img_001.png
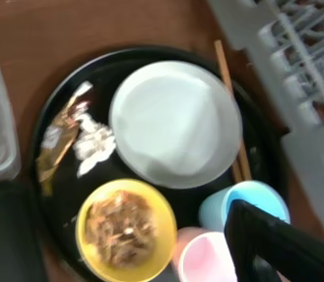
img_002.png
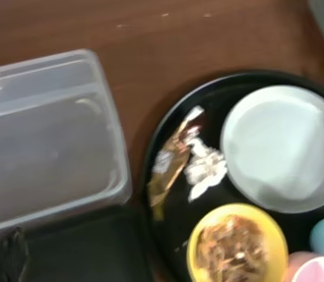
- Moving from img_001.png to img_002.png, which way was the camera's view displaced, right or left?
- left
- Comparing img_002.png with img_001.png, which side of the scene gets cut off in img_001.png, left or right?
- left
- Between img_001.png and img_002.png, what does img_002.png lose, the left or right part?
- right
